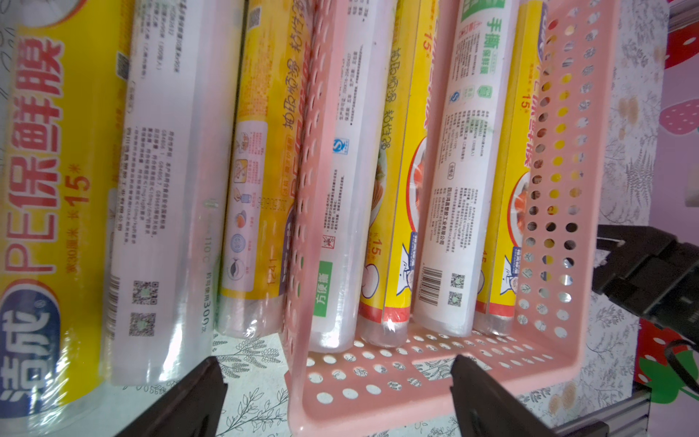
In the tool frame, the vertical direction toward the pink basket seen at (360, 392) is down.
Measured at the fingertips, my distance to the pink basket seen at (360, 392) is 5cm.
